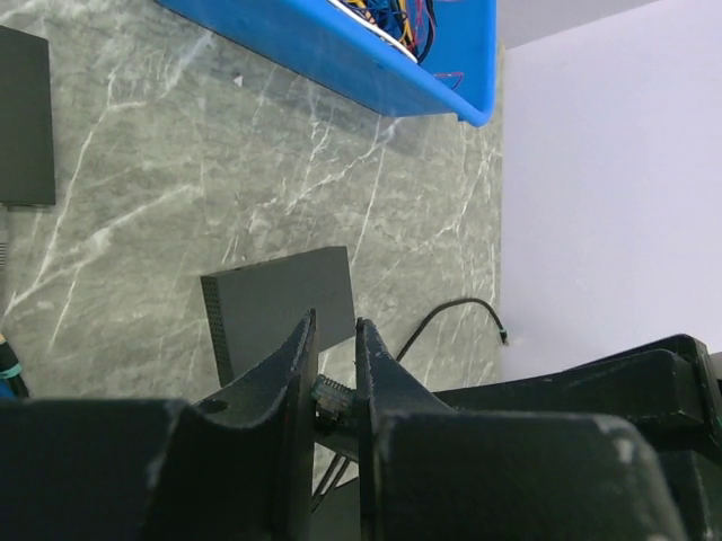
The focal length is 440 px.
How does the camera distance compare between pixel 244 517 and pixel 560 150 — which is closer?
pixel 244 517

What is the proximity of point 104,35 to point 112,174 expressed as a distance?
9.7 centimetres

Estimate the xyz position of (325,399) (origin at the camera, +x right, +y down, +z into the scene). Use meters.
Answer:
(-0.011, 0.039, 0.138)

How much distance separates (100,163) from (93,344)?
0.417 ft

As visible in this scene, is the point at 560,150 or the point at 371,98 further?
the point at 560,150

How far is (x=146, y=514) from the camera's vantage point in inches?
1.49

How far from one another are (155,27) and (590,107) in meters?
0.727

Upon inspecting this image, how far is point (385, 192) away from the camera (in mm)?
564

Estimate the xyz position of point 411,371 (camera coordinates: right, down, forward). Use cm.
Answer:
(7.2, 13.7, 61.6)

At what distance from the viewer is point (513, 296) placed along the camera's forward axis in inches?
33.54

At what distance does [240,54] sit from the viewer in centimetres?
39.5

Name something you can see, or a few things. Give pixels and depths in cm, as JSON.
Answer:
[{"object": "plug", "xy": [333, 395], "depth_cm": 13.8}, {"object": "switch", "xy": [25, 113], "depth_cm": 25.4}]

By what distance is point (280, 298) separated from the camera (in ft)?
1.325

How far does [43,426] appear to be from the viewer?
0.033 meters

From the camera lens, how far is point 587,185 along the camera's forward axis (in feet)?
2.544

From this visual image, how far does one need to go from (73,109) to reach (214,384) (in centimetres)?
23.4

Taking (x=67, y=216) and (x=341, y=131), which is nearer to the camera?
(x=67, y=216)

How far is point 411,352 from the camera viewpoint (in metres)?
0.616
